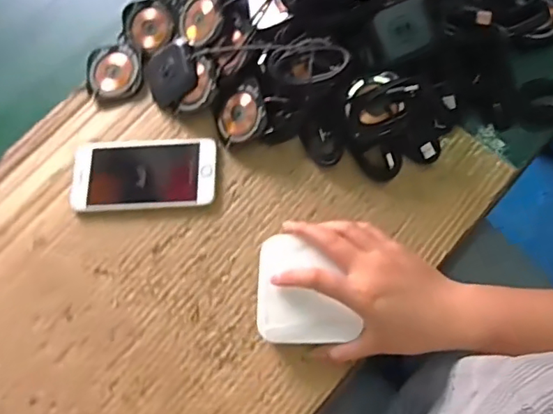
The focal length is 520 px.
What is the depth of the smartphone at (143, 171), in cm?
49.8
